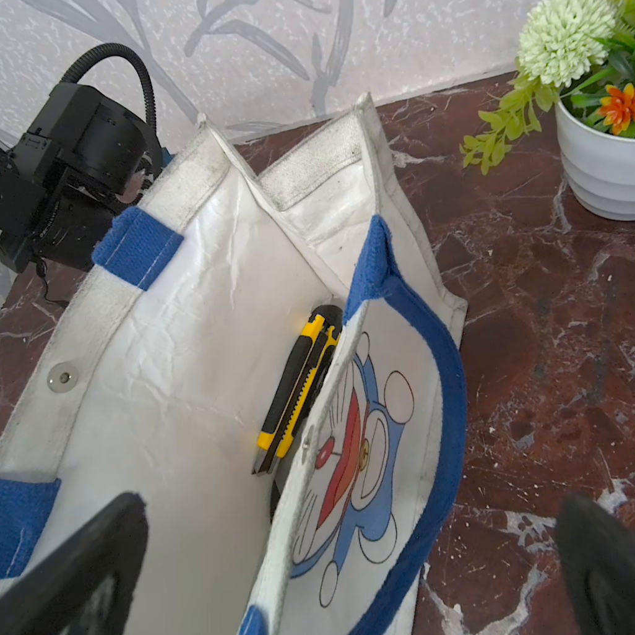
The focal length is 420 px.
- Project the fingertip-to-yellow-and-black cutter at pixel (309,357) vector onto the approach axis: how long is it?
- About 25.6 cm along the axis.
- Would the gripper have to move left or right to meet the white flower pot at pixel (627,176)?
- Easy: right.
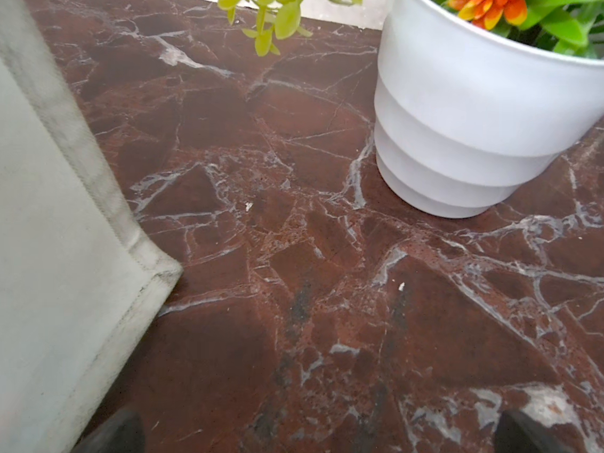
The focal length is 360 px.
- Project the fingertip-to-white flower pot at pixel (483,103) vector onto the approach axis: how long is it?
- About 9.9 cm along the axis.
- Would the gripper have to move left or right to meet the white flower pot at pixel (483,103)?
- Easy: right.
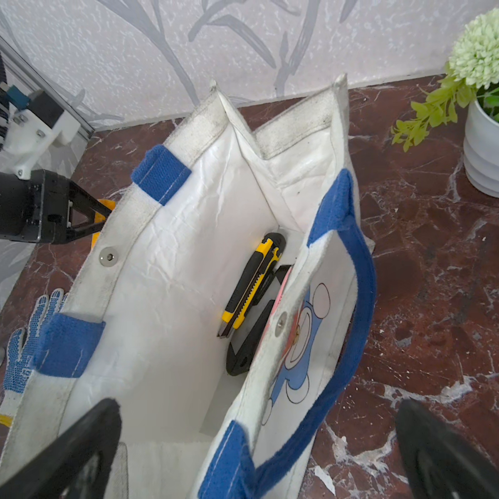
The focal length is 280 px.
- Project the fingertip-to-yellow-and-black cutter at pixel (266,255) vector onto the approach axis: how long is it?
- About 28.8 cm along the axis.
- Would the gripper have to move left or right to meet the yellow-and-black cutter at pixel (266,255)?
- Easy: right.
